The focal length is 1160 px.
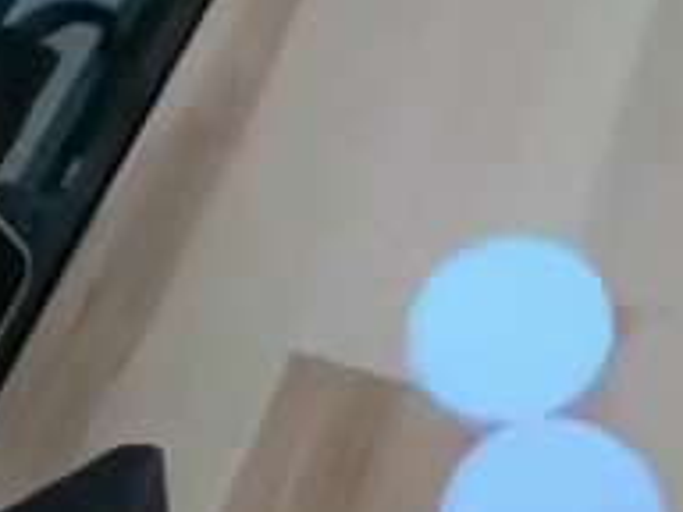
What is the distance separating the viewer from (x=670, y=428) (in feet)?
0.629

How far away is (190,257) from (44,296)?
3.1 cm

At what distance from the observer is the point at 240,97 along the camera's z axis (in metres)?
0.248

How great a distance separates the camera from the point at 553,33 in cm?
23.9

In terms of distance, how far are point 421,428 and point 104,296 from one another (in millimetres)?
71

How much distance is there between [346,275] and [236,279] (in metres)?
0.022

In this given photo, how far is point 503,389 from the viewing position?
14.0 cm

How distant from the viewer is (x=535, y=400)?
0.456ft

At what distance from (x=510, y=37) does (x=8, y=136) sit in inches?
4.05

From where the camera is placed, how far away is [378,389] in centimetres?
20.7

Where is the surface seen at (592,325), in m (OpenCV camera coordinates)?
(0.031, 0.009, 0.142)

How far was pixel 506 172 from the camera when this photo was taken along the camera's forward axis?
0.224m

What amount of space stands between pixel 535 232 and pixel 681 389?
0.041 metres

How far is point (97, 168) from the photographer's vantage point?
0.807ft

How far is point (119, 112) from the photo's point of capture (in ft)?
0.829

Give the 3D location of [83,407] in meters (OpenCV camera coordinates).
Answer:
(-0.048, 0.029, 0.219)

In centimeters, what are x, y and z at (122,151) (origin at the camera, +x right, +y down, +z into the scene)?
(-4.6, -2.2, 24.8)

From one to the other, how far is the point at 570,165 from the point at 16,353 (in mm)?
115
